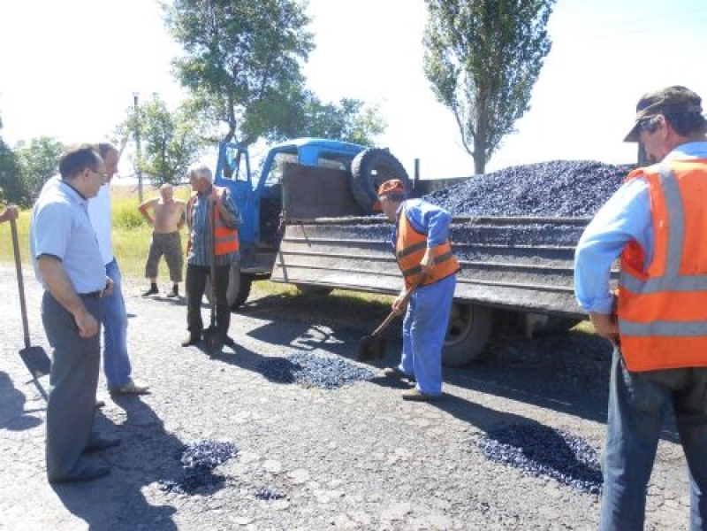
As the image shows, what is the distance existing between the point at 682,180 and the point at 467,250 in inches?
124

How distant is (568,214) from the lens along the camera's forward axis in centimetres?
510

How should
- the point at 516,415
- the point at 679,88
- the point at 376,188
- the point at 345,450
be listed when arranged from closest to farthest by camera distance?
the point at 679,88
the point at 345,450
the point at 516,415
the point at 376,188

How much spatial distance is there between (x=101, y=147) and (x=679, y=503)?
4191 mm

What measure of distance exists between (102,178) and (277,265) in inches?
143

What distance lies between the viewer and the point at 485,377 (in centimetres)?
516

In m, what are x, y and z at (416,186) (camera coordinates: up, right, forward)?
(1.11, 0.89, 8.13)

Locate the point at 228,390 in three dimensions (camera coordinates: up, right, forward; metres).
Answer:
(-1.00, -1.00, 4.65)

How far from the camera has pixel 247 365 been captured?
5.39 metres

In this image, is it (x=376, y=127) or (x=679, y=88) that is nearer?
(x=679, y=88)

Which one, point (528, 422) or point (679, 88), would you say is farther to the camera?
point (528, 422)

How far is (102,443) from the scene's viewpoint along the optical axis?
353cm

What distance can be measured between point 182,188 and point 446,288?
95.1 feet

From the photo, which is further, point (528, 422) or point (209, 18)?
point (209, 18)

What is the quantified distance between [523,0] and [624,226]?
15.6 metres

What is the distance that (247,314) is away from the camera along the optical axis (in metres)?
7.76

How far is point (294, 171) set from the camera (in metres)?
7.22

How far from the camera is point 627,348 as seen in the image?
2066mm

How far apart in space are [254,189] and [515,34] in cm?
1085

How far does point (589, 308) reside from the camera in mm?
2166

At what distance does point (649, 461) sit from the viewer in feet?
6.88

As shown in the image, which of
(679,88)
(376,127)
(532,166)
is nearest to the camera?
(679,88)

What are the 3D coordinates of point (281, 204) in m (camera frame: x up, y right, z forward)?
(0.87, -1.03, 8.27)
